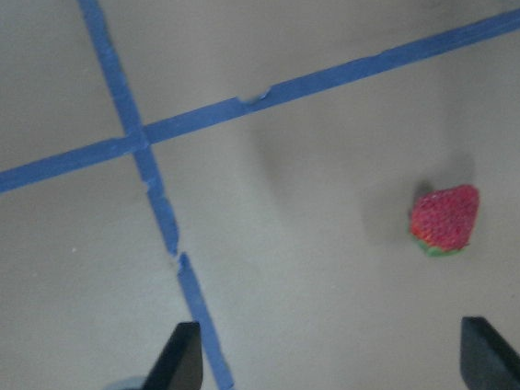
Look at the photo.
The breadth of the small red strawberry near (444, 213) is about 3cm.
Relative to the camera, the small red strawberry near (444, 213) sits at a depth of 21cm.
